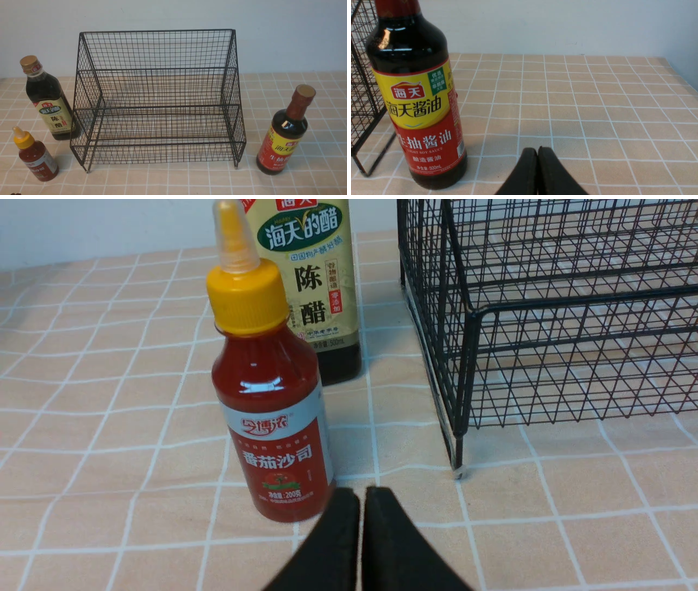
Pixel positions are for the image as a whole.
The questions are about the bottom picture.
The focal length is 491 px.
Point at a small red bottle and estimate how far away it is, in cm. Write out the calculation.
Pixel: (270, 406)
Endpoints: (211, 377), (308, 344)
Span in the image = √((308 − 211)² + (377 − 344)²) = 102 px
Physical span ≈ 4.7 cm
Distance from the camera = focal length × physical span ÷ span in the image = 491 × 4.7 ÷ 102 = 22.6 cm
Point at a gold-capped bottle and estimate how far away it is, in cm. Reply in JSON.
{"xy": [317, 280], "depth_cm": 30.8}
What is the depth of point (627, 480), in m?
0.283
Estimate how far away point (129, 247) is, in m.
0.561
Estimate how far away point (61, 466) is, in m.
0.322
